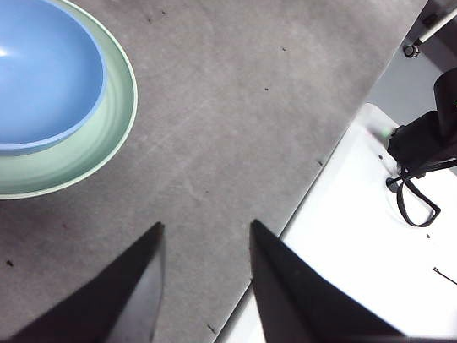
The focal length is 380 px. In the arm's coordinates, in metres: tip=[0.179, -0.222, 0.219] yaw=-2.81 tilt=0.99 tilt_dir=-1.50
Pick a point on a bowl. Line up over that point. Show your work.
Bowl: pixel (9, 64)
Where the gripper would land: (111, 323)
Offset right in the picture ≈ -0.110 m
Offset up in the picture ≈ 0.174 m
Picture right, in the arm's axes = (cos(yaw), sin(yaw)) = (cos(-2.81), sin(-2.81)) = (-0.946, -0.326)
Picture up, in the arm's axes = (-sin(yaw), cos(yaw)) = (0.326, -0.946)
Move = offset right * picture right + offset up * picture up = -0.110 * (-0.946, -0.326) + 0.174 * (0.326, -0.946) = (0.161, -0.129) m
New position = tip + move = (0.179, -0.222) + (0.161, -0.129) = (0.340, -0.351) m
Length of the move = sqrt(0.161^2 + (-0.129)^2) = 0.206 m
Already lined up (within 0.02 m)? 0.206 >= 0.02, so no
